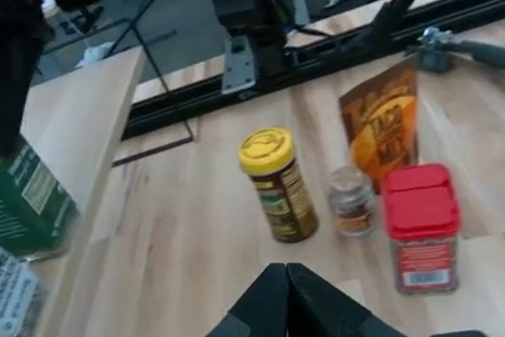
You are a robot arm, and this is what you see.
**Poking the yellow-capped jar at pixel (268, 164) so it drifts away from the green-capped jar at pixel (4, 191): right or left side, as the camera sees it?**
left

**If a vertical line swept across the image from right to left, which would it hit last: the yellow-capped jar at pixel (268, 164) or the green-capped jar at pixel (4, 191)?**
the green-capped jar

